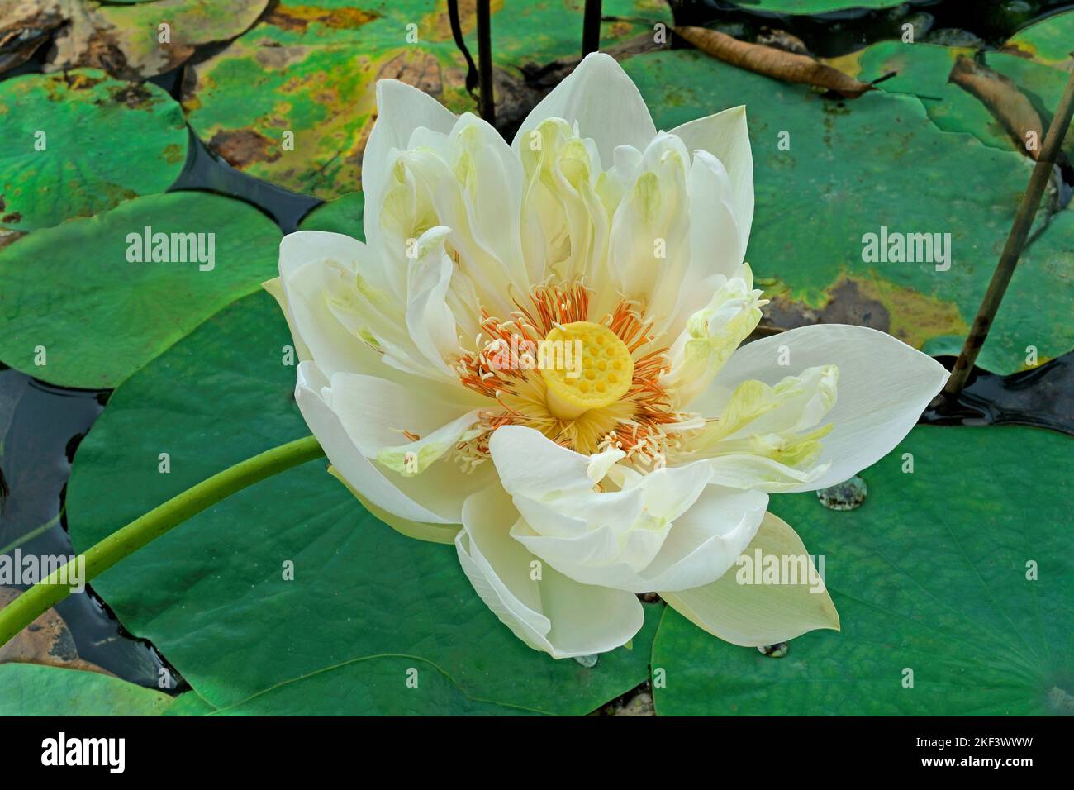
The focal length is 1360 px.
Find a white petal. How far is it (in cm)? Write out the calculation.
Location: (860, 388)
Edge pixels: (720, 371), (927, 403)
Apparent span = √((927 - 720)² + (403 - 371)²) = 209 px
True span ≈ 6.8 cm
Distance = focal length · true span / apparent span = 1360 · 6.8 / 209 = 44.2 cm
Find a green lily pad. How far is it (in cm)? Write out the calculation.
Location: (299, 525)
Edge pixels: (101, 418), (586, 711)
Apparent span = √((586 - 101)² + (711 - 418)²) = 567 px
True span ≈ 21.0 cm
Distance = focal length · true span / apparent span = 1360 · 21.0 / 567 = 50.4 cm
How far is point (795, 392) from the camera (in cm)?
41.9
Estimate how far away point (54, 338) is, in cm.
56.9
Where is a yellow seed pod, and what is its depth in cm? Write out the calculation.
Location: (583, 368)
Edge pixels: (554, 414), (609, 329)
Apparent span = √((609 - 554)² + (414 - 329)²) = 101 px
True span ≈ 3.3 cm
Distance = focal length · true span / apparent span = 1360 · 3.3 / 101 = 44.4 cm
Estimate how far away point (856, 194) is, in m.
0.606
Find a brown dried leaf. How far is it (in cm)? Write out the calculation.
Location: (773, 61)
Edge pixels: (675, 31), (870, 89)
Apparent span = √((870 - 675)² + (89 - 31)²) = 203 px
True span ≈ 9.9 cm
Distance = focal length · true span / apparent span = 1360 · 9.9 / 203 = 66.3 cm
